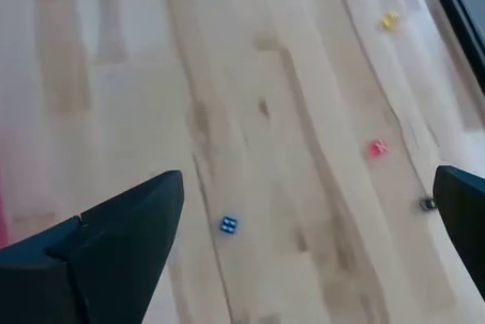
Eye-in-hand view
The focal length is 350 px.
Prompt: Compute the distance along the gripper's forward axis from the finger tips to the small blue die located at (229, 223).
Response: 18.4 centimetres.

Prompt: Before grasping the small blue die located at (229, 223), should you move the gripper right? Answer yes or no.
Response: No.

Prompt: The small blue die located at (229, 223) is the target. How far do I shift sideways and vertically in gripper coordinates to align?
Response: 6.3 centimetres left, then 14.5 centimetres down.

